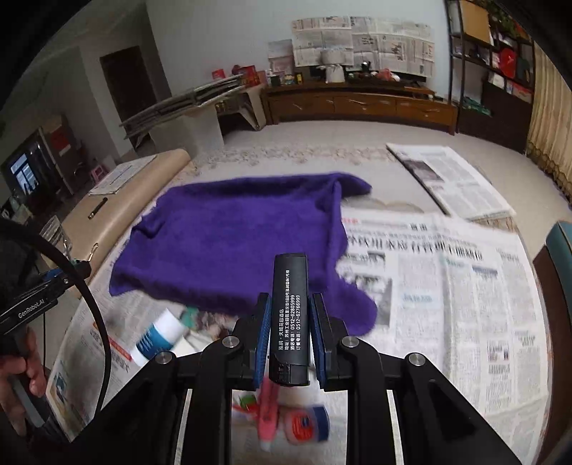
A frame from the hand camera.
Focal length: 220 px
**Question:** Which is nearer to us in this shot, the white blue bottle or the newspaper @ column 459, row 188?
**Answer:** The white blue bottle, by the look of it.

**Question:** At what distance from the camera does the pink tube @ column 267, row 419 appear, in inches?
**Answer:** The camera is 5.6in from the pink tube @ column 267, row 419.

